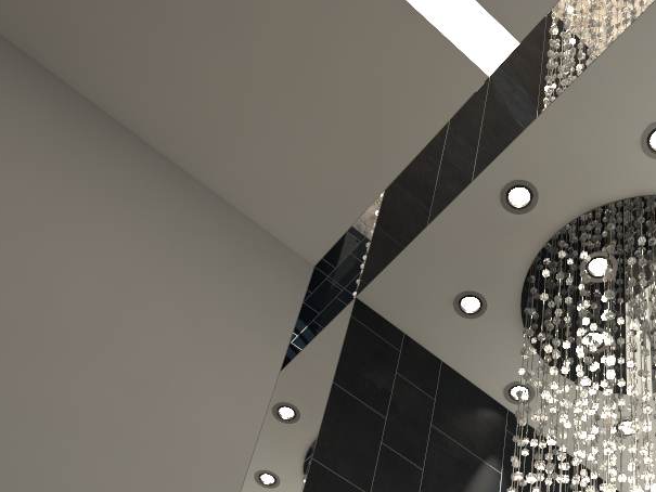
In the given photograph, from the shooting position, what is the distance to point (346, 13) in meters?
4.68

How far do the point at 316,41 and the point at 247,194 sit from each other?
910 millimetres

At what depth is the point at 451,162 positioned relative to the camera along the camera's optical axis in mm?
4966

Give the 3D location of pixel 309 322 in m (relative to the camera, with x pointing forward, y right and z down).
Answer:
(5.14, -0.10, 0.40)

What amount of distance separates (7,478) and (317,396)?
5.80 ft

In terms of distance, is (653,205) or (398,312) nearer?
(653,205)

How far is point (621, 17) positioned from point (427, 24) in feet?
2.74

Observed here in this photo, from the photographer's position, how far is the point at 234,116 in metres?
5.07

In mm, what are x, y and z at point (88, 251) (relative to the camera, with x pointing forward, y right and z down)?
(4498, -1094, 36)

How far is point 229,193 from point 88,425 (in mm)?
1826

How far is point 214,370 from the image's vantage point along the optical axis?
4490 millimetres

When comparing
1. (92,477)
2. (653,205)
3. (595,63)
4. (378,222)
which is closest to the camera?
(92,477)

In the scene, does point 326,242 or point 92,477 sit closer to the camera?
point 92,477

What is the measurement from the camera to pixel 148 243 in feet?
15.7

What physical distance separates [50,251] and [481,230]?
7.17ft

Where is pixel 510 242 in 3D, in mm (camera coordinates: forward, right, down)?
(5145, 961, -18)

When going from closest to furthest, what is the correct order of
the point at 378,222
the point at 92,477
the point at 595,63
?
1. the point at 92,477
2. the point at 595,63
3. the point at 378,222

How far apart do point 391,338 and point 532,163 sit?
1.27m

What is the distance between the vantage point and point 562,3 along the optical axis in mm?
4470

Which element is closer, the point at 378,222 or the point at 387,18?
the point at 387,18

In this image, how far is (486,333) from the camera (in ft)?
18.1

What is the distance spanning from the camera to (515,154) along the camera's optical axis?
4876 millimetres

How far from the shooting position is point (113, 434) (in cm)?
390
